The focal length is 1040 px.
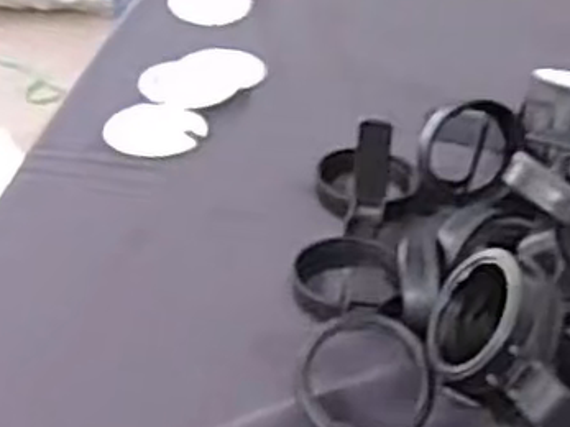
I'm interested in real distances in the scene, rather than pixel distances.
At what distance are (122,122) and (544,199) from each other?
0.364 m

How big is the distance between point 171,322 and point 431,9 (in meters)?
0.436

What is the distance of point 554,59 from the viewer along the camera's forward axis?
879mm

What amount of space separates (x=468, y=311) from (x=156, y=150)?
0.313m

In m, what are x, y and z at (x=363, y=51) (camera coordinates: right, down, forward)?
(0.067, -0.139, 0.903)

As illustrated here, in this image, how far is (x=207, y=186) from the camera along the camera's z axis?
2.435 feet

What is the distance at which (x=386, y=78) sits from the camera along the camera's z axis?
2.844 feet

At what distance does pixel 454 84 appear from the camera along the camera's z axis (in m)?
0.851

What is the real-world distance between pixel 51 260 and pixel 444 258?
10.07 inches

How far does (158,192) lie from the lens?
0.735 meters

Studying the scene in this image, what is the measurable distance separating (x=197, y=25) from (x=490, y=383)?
0.571 meters

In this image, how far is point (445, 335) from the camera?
1.795ft

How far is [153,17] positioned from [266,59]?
147 mm

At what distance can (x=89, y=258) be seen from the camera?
2.208 ft

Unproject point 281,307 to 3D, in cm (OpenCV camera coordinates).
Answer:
(-0.2, 5.9, 64.8)

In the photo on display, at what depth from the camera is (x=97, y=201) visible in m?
0.722

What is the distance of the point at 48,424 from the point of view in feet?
1.839

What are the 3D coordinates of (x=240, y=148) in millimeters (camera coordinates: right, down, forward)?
(-34, -49, 785)
